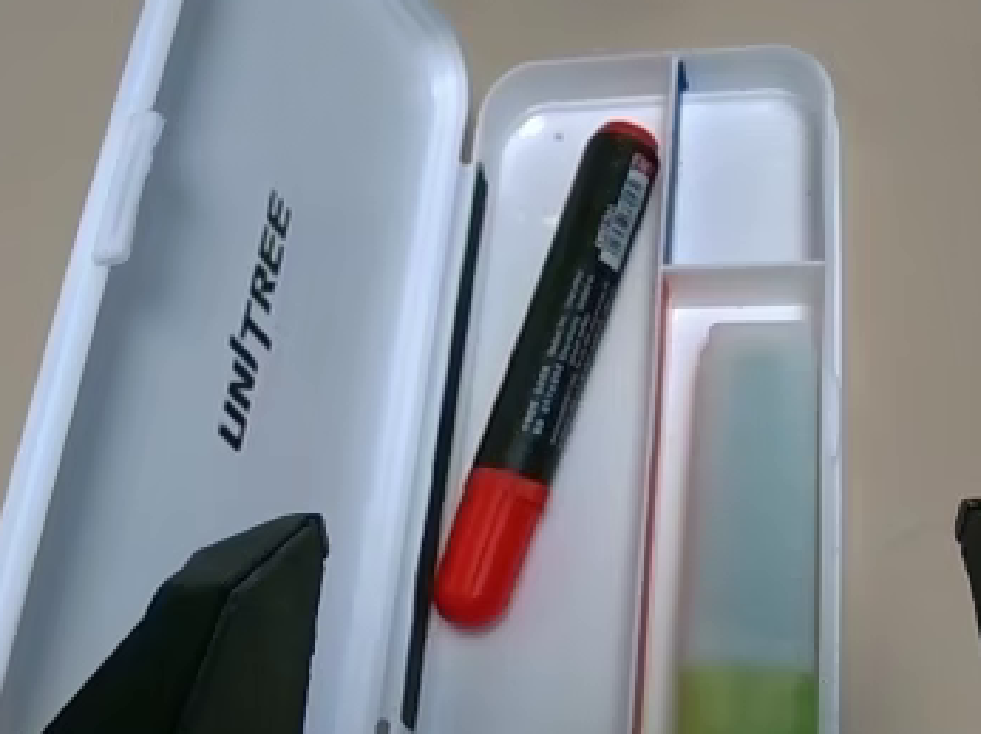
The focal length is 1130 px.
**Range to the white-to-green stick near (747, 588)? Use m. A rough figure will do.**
About 0.23 m from the camera.

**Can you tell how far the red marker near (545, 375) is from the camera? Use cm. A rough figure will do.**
The depth is 24 cm.

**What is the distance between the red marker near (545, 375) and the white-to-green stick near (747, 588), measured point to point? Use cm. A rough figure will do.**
Around 6 cm, point to point.

